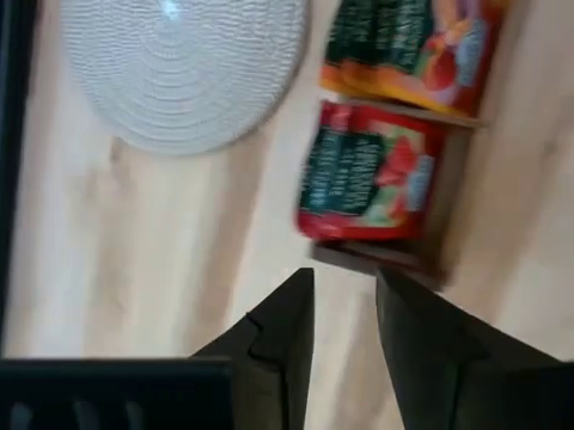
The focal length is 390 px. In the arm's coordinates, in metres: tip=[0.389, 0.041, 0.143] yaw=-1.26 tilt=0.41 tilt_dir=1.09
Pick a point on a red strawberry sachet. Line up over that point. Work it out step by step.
Red strawberry sachet: pixel (372, 163)
Where the gripper would land: (389, 240)
Error right in the picture ≈ -0.006 m
Error up in the picture ≈ 0.042 m
Picture right, in the arm's axes = (cos(yaw), sin(yaw)) = (cos(-1.26), sin(-1.26)) = (0.306, -0.952)
Picture up, in the arm's axes = (-sin(yaw), cos(yaw)) = (0.952, 0.306)
Move = error right × picture right + error up × picture up = -0.006 × (0.306, -0.952) + 0.042 × (0.952, 0.306) = (0.038, 0.019) m
Target = tip + move = (0.389, 0.041) + (0.038, 0.019) = (0.427, 0.060) m
Length of the move = √(0.038² + 0.019²) = 0.042 m
Lined up before the move (within 0.02 m)? 0.042 ≥ 0.02, so no
